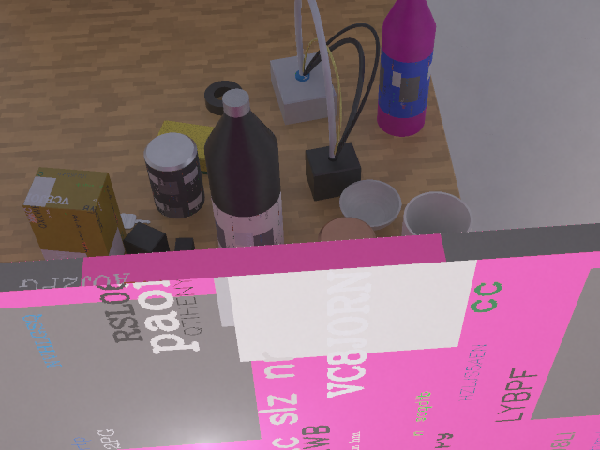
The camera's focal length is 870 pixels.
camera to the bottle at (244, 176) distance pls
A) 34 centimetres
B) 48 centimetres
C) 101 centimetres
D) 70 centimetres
C

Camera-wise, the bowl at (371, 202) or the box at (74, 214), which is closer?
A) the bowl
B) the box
B

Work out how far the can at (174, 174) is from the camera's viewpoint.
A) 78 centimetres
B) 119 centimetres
B

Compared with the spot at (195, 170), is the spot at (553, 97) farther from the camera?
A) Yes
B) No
A

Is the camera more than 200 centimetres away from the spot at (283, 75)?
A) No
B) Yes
A

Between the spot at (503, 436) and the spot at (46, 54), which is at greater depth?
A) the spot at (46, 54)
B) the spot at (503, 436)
A

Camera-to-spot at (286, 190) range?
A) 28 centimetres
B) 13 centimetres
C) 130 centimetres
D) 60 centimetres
C

